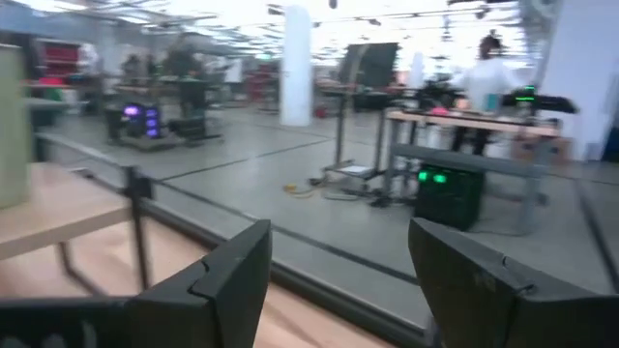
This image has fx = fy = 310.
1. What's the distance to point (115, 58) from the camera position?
about 15.4 feet
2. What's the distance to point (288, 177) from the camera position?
about 11.5 feet
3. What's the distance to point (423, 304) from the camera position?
about 5.3 feet
